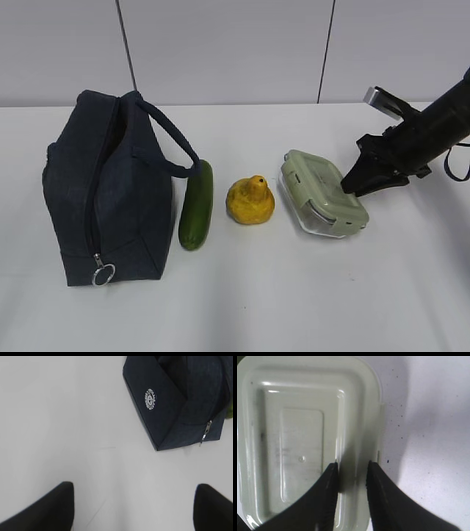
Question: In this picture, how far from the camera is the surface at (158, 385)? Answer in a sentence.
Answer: The picture puts the surface at (158, 385) at a depth of 225 millimetres.

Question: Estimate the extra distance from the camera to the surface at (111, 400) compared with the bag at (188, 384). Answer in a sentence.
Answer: Taking the bag at (188, 384) as the reference, the surface at (111, 400) is farther away by 111 millimetres.

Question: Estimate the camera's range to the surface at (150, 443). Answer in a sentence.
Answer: The picture puts the surface at (150, 443) at a depth of 261 millimetres.

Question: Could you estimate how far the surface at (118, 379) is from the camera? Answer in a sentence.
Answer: The surface at (118, 379) sits 316 millimetres from the camera.

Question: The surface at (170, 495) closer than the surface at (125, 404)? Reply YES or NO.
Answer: YES.

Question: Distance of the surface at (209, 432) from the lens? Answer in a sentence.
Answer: The depth of the surface at (209, 432) is 232 millimetres.

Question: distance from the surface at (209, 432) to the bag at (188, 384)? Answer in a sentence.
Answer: The distance of the surface at (209, 432) from the bag at (188, 384) is about 69 millimetres.

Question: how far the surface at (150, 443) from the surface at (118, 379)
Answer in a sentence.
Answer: A string stretched from the surface at (150, 443) to the surface at (118, 379) would measure 108 millimetres.

